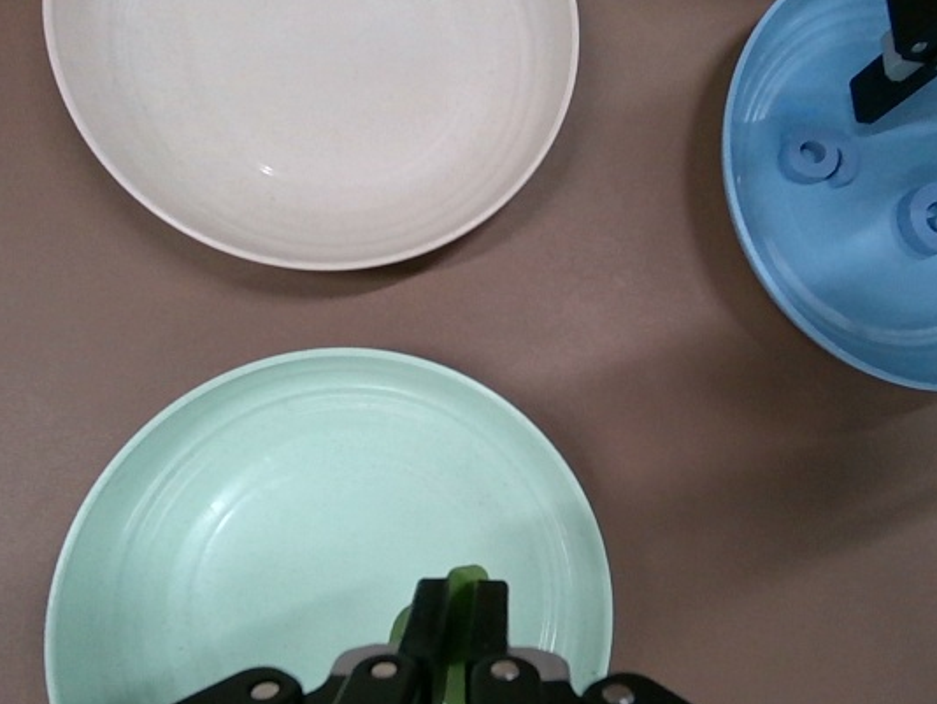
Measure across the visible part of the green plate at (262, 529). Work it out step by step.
True size ~ 18.5 cm
Edges: (58, 566), (586, 503)
Apparent size = sqrt((586 - 58)**2 + (566 - 503)**2) = 532 px
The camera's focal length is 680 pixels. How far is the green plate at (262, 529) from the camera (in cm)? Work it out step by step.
Depth = focal length * true size / apparent size = 680 * 18.5 / 532 = 23.6 cm
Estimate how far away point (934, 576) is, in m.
0.305
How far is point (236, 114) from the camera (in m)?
0.271
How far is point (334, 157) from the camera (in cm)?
27.6
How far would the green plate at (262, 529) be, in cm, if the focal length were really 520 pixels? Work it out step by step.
Depth = focal length * true size / apparent size = 520 * 18.5 / 532 = 18.1 cm
